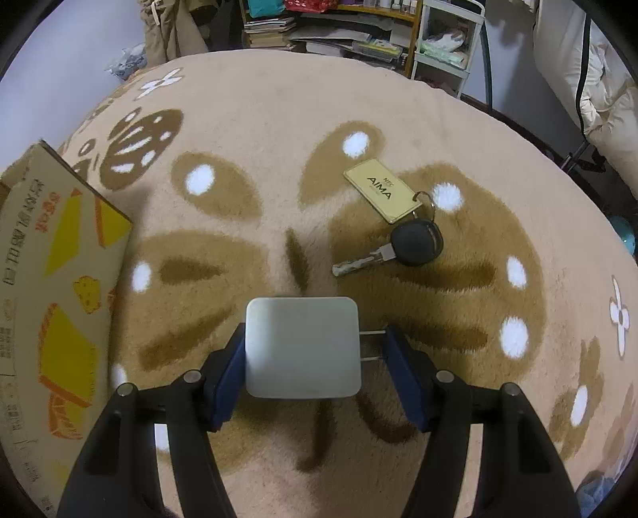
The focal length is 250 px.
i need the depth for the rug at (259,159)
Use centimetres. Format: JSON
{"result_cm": 16.6}
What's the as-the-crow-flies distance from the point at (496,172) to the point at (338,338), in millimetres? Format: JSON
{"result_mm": 197}
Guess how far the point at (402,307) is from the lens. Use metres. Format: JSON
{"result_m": 0.130}
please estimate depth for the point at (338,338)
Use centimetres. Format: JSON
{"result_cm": 10.0}
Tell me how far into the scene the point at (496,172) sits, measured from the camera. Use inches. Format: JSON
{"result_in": 6.4}
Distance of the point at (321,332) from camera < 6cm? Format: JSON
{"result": false}
